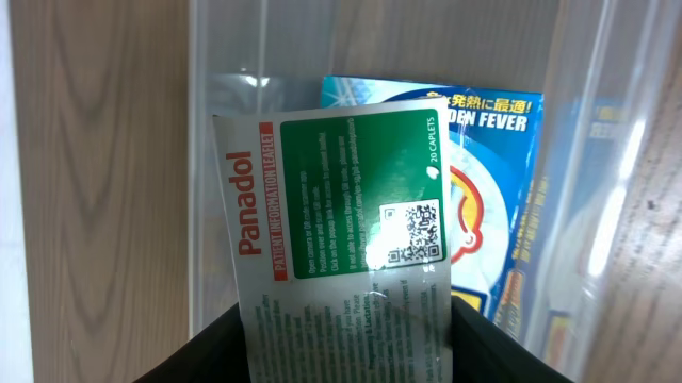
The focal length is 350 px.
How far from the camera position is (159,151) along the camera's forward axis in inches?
10.55

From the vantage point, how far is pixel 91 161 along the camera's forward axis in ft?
0.98

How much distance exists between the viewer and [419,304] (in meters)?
0.08

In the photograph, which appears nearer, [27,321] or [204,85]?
[204,85]

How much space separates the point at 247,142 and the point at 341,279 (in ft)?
0.12

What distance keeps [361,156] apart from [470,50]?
137mm

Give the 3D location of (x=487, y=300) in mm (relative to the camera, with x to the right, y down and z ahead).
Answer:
(68, 51, 162)

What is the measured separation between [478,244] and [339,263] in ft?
0.35

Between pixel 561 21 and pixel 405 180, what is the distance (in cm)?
14.7

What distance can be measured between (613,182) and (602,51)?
61mm

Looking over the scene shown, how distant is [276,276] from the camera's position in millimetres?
75

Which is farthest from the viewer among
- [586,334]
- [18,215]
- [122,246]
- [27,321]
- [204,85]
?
[27,321]

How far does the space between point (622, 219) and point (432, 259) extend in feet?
0.47

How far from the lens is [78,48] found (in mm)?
284

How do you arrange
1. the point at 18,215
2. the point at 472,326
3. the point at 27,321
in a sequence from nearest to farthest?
the point at 472,326, the point at 18,215, the point at 27,321

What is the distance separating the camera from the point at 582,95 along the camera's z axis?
162 millimetres

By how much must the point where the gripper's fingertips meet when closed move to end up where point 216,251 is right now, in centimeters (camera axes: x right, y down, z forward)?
(-9.5, 1.1, 16.6)

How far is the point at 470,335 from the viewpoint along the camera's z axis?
0.235ft

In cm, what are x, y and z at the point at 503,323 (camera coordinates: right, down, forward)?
(8.9, 7.4, 19.2)

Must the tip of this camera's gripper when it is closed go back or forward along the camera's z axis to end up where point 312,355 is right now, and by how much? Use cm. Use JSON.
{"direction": "back", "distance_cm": 1.8}

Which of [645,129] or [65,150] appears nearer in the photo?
[645,129]

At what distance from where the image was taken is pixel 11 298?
35.4 cm

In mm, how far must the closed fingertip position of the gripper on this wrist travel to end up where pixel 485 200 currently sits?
94

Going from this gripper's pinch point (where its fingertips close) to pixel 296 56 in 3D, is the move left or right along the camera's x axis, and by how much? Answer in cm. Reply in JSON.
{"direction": "left", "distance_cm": 2.8}

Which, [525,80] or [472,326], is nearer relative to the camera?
[472,326]

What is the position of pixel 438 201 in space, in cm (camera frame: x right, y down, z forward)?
(2.1, 0.2, 7.5)

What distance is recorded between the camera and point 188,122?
0.25m
